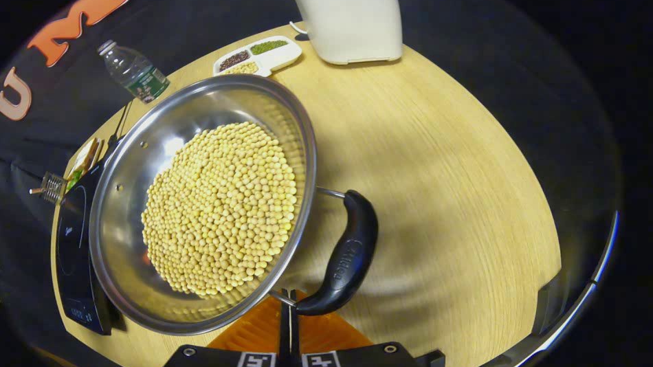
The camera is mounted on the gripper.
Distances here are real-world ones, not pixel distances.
### The spot at column 399, row 264 to the spot at column 388, row 105, how far?
Around 17.5 cm.

### For this image, determine the depth of the spot at column 265, row 334.
Around 7.6 cm.

### Can you tell how far the spot at column 399, row 264 is from the camera?
Around 14.6 cm.

